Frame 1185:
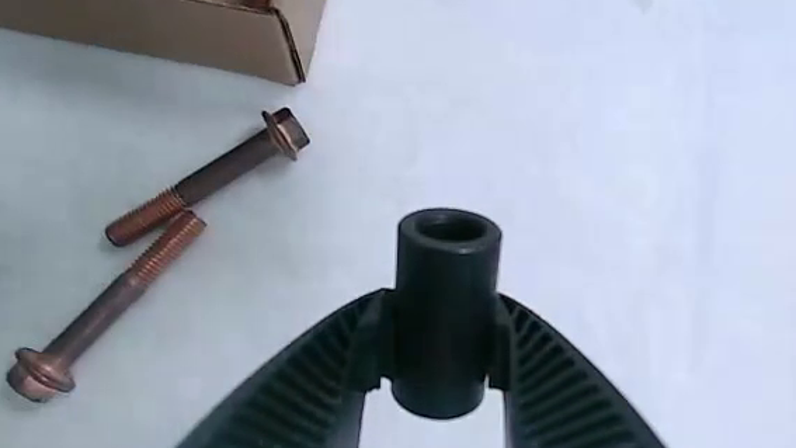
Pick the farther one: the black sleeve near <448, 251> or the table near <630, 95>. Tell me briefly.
The table lies farther out.
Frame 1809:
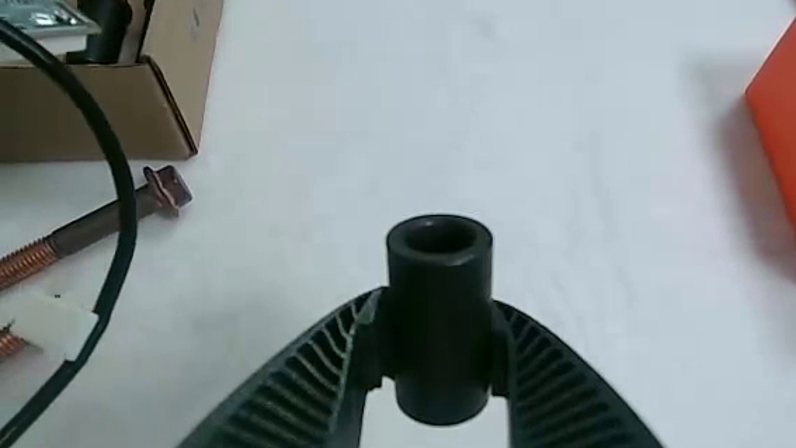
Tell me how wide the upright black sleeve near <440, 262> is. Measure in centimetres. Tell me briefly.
roughly 2.2cm
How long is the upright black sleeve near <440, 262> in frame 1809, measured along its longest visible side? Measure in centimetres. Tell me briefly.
4.4cm end to end.
